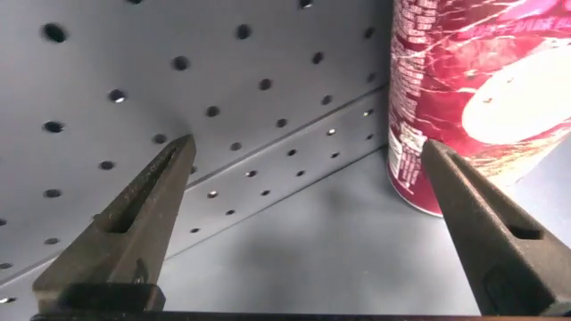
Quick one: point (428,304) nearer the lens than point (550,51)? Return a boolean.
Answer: false
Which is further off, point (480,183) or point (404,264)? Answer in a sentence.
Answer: Of point (480,183) and point (404,264), the camera is farther from point (404,264).
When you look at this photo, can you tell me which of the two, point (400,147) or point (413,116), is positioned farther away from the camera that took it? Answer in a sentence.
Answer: Comparing point (400,147) with point (413,116), the object at greater depth is point (400,147).
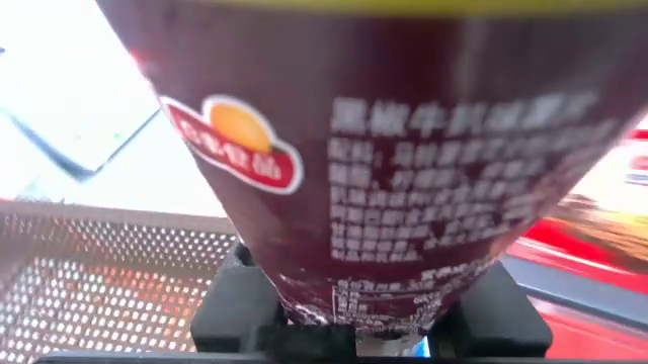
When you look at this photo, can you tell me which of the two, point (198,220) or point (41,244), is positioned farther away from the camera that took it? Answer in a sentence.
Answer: Comparing point (198,220) with point (41,244), the object at greater depth is point (41,244).
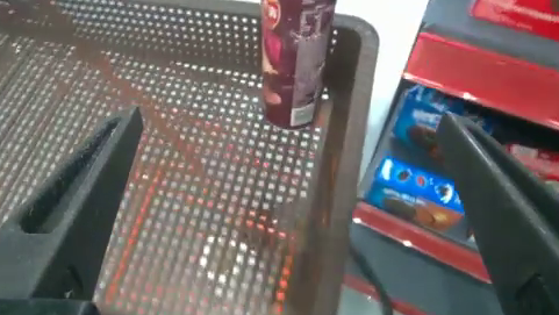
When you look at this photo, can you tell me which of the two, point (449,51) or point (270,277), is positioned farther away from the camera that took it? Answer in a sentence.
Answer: Comparing point (449,51) with point (270,277), the object at greater depth is point (270,277).
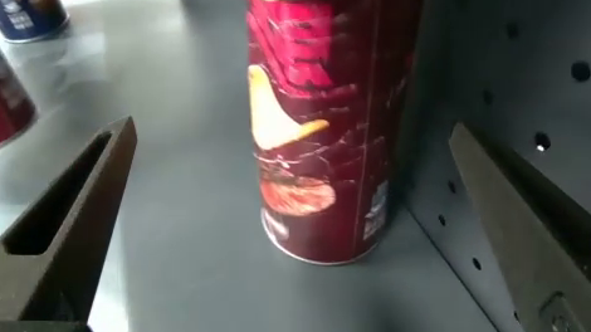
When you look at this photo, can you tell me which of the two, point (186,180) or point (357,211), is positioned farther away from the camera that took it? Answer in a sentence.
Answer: Comparing point (186,180) with point (357,211), the object at greater depth is point (186,180).
